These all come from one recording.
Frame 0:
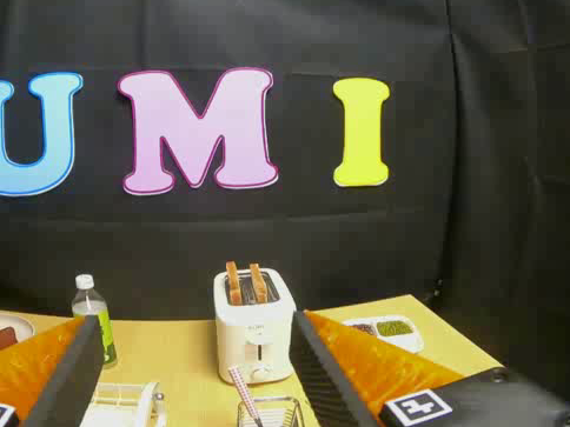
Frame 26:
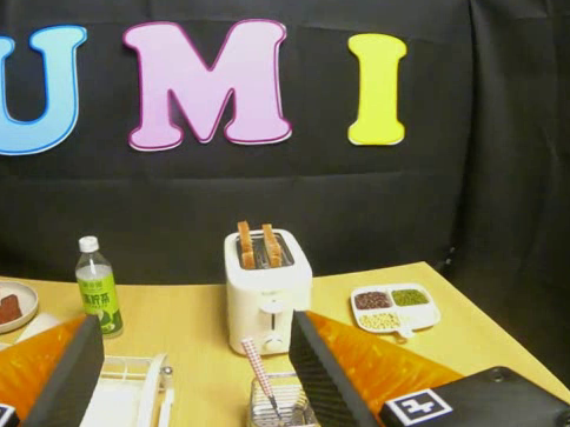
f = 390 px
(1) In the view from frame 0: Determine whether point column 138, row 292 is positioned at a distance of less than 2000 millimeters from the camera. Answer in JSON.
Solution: {"estimate": true}
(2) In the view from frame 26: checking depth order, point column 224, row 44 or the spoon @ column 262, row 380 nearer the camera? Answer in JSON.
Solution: {"estimate": "spoon @ column 262, row 380"}
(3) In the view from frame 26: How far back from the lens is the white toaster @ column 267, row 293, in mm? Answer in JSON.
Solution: {"estimate_mm": 515}
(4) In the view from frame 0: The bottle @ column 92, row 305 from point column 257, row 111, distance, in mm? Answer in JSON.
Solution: {"estimate_mm": 575}
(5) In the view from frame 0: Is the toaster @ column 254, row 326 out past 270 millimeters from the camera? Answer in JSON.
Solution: {"estimate": true}
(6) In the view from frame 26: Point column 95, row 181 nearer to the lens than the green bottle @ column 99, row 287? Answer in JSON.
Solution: {"estimate": false}
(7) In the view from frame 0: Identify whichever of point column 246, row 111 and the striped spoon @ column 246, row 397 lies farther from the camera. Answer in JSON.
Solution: {"estimate": "point column 246, row 111"}
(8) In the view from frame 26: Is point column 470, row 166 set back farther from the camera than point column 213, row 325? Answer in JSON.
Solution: {"estimate": true}
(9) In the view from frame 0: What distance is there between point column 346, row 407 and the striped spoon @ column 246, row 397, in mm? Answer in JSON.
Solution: {"estimate_mm": 373}
